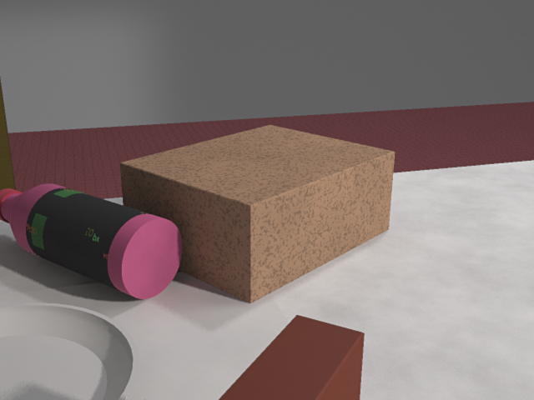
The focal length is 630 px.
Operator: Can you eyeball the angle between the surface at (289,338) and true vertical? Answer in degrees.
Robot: roughly 90 degrees
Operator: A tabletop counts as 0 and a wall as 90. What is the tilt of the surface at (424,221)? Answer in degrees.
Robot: roughly 0 degrees
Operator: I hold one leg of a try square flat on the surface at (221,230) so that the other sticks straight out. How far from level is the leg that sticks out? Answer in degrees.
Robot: roughly 0 degrees
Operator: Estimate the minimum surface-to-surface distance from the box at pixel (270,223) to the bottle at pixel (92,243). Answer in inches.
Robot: roughly 0.3 inches
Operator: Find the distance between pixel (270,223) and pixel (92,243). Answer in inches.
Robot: roughly 5.2 inches
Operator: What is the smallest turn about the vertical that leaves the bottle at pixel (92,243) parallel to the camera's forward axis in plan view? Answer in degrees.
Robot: roughly 54 degrees
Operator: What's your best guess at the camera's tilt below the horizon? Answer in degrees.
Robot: roughly 20 degrees
